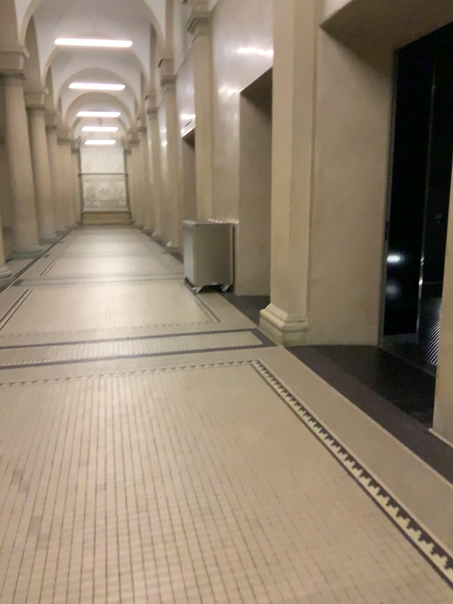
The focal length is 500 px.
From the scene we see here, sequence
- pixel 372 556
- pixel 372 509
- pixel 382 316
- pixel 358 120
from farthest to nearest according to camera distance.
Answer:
1. pixel 382 316
2. pixel 358 120
3. pixel 372 509
4. pixel 372 556

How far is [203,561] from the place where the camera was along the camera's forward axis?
6.08 feet

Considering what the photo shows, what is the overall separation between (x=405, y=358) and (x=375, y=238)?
3.54ft

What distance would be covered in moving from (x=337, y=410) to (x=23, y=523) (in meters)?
1.92

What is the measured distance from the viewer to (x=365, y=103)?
13.8 ft

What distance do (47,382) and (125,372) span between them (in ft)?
1.90

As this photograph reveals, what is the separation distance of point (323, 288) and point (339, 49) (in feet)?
6.59

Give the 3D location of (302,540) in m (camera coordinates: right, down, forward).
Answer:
(0.30, 0.96, 1.96)

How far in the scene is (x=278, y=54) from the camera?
4391mm

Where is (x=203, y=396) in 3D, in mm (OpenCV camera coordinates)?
(-155, 694, 3438)

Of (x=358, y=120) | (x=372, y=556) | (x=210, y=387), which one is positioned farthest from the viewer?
(x=358, y=120)

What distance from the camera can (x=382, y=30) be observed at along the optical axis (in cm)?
381

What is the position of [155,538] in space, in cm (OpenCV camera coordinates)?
(-28, 96, 199)

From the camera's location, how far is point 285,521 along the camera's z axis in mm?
2080

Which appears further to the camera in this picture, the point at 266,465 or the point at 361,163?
the point at 361,163

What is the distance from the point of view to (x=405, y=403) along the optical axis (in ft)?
10.8

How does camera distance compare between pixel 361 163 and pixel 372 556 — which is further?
pixel 361 163

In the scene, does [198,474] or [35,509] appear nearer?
[35,509]

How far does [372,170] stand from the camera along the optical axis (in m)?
4.33

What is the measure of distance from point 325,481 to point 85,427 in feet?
4.76

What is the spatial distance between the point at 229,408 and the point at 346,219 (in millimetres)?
2100

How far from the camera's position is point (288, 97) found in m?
4.37

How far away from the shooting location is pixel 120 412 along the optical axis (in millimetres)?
3180
